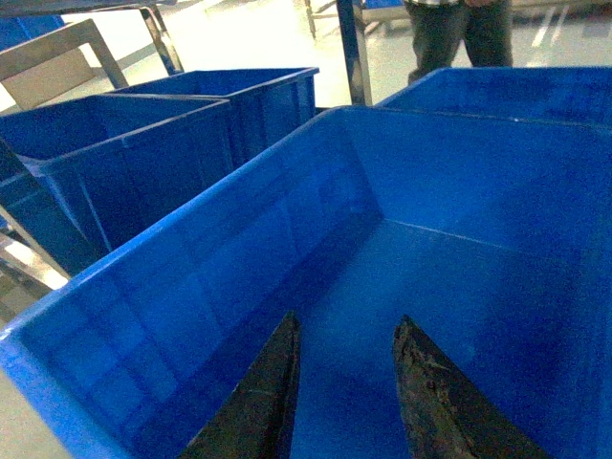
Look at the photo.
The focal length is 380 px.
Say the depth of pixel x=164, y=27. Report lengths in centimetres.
112.2
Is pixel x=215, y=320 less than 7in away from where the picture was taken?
No.
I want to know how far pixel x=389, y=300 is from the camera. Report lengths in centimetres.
44.1
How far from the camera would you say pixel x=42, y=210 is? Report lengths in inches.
15.0
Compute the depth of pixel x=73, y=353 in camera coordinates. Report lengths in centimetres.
27.5
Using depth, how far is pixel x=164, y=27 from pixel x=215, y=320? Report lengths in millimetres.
1070
